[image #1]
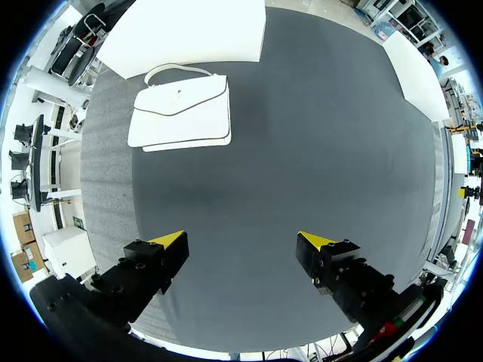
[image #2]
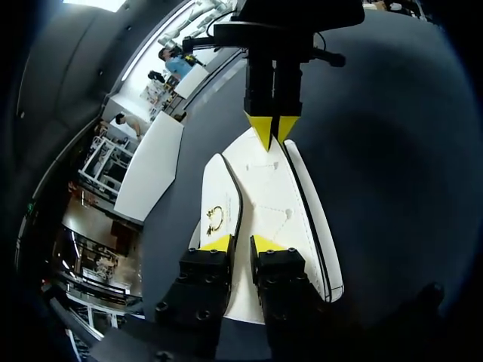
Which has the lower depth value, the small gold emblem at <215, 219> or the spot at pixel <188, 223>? the small gold emblem at <215, 219>
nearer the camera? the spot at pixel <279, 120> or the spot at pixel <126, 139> the spot at pixel <279, 120>
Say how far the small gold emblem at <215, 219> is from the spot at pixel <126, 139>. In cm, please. 483 centimeters
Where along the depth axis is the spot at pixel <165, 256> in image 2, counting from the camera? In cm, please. 33 centimeters
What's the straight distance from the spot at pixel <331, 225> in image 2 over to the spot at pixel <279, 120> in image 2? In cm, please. 12 centimeters
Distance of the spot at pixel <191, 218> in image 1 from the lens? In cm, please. 32 centimeters
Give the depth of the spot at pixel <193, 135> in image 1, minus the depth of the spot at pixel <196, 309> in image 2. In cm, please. 20 centimeters
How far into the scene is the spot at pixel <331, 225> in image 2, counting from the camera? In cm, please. 13 centimeters
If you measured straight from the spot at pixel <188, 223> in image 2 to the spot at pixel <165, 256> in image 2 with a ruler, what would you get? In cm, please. 12 centimeters
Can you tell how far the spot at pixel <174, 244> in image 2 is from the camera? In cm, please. 32 centimeters
